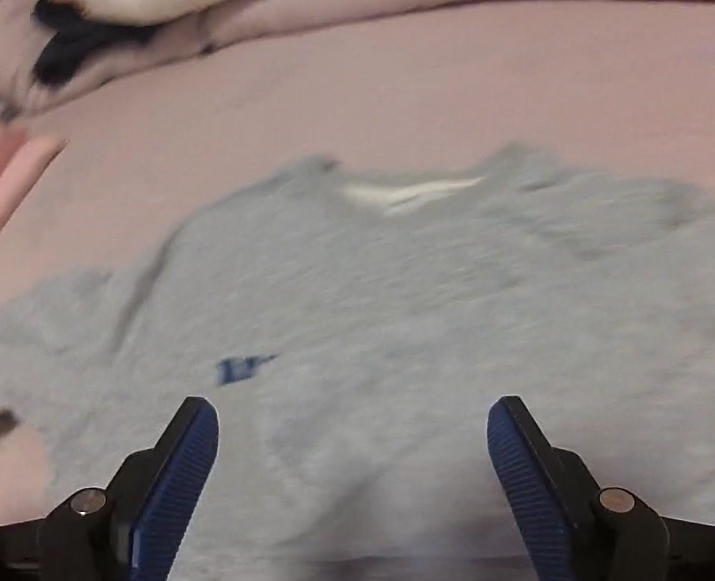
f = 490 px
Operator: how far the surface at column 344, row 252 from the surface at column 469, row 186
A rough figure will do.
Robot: About 9 cm
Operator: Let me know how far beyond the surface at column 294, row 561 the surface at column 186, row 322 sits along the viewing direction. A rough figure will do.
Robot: About 11 cm
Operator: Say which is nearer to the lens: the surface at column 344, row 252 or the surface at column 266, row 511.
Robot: The surface at column 266, row 511
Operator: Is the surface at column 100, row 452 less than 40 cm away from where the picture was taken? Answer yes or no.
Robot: Yes
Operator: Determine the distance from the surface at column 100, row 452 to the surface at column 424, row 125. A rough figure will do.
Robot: About 33 cm
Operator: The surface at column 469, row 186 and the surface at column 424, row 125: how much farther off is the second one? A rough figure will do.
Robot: About 6 cm
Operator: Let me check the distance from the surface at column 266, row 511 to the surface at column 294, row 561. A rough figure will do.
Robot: About 3 cm
